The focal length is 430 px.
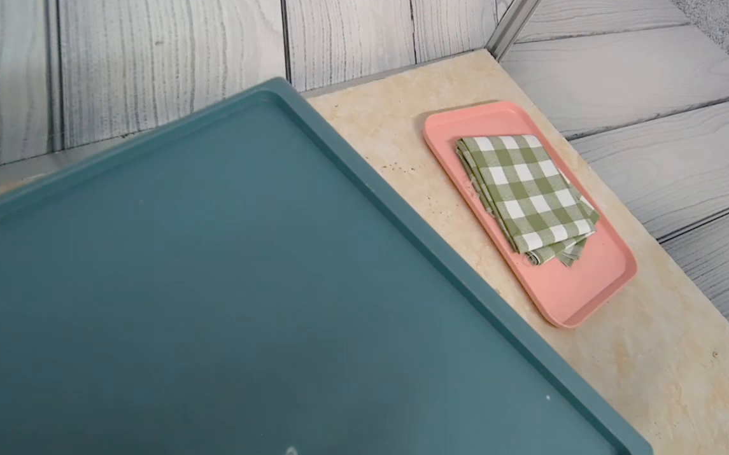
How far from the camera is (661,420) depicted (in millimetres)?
462

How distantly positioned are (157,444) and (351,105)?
45.7cm

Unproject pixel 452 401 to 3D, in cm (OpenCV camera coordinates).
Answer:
(3.0, 5.4, 13.9)

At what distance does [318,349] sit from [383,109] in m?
0.45

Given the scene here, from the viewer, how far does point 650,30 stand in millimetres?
606

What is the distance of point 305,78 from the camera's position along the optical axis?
1.715 feet

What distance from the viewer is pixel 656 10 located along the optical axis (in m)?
0.59

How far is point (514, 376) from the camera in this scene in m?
0.15

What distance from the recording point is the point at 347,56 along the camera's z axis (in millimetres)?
543

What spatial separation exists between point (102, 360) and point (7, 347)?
20 mm

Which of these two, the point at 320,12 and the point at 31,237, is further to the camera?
the point at 320,12

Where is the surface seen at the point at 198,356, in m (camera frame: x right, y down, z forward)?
(-0.045, 0.033, 0.120)

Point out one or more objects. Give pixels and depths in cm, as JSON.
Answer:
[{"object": "folded green-and-white checked cloth", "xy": [523, 189], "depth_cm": 54.5}, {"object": "teal cabinet", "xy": [163, 296], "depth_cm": 12.6}]

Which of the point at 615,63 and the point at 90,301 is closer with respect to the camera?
the point at 90,301

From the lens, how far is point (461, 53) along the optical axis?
68.2 cm

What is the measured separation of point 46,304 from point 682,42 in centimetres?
76.1

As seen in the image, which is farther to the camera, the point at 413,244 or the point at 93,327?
the point at 413,244

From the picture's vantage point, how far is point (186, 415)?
112 millimetres
